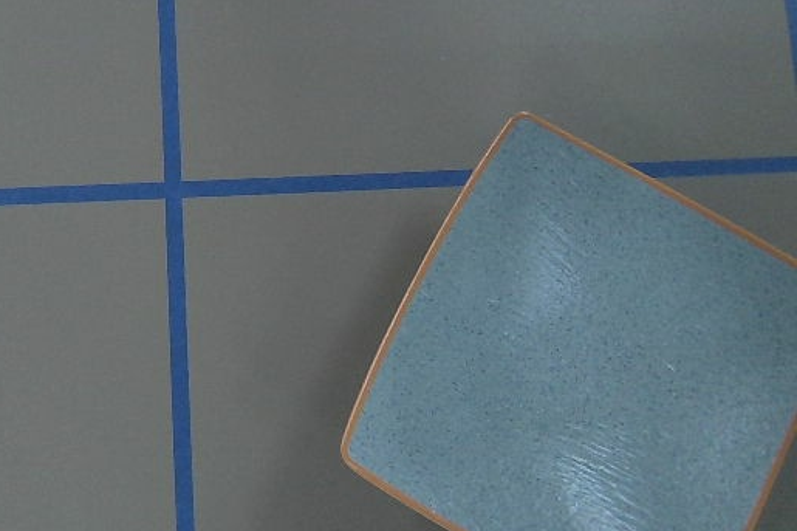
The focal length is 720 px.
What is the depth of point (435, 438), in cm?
36.7
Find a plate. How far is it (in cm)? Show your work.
Pixel: (581, 398)
Edge pixels: (413, 282), (775, 476)
Apparent size = √((775 − 413)² + (476 − 282)²) = 411 px
Real size ≈ 21.7 cm
Distance = focal length × real size ÷ apparent size = 720 × 21.7 ÷ 411 = 38.0 cm
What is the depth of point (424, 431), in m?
0.366
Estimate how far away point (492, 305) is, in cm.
38.3
